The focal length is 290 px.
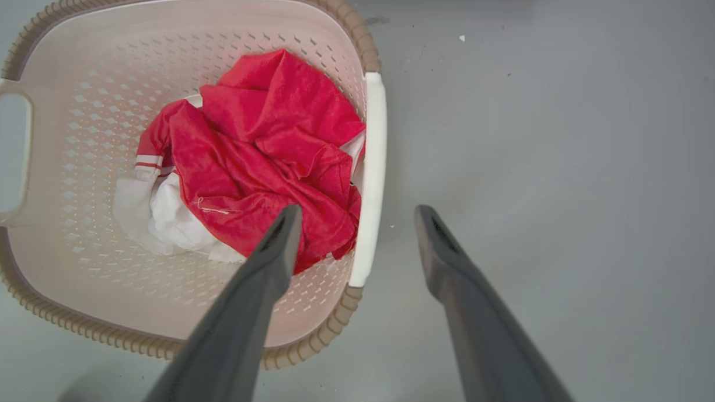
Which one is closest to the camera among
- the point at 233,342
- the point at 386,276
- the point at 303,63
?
the point at 233,342

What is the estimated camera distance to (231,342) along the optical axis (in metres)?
0.066

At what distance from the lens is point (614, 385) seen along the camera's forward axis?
0.294 meters

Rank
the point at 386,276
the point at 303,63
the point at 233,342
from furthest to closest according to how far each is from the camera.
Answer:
the point at 386,276, the point at 303,63, the point at 233,342

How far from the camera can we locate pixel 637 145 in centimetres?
29.1

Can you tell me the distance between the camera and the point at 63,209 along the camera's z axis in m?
0.267

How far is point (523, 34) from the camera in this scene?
0.302 metres

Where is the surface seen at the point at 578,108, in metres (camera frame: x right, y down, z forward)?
(0.231, -0.096, 0.297)

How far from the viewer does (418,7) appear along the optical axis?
0.316 metres

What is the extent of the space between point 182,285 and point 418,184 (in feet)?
0.851

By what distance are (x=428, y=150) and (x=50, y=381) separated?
0.626 metres

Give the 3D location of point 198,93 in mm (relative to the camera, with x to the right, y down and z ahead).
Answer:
(-191, -129, 338)

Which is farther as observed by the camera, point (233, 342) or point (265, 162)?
point (265, 162)

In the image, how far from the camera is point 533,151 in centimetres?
30.5

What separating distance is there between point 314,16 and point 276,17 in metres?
0.034

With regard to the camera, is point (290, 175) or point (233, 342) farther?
point (290, 175)

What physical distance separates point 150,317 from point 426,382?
0.286 metres

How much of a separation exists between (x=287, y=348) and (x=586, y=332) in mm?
311

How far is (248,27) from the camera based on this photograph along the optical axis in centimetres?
22.5

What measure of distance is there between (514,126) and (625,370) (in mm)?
281

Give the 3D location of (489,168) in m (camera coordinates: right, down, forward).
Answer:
(0.141, -0.036, 0.311)

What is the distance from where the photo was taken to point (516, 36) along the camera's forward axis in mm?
303

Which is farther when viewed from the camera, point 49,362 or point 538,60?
point 49,362
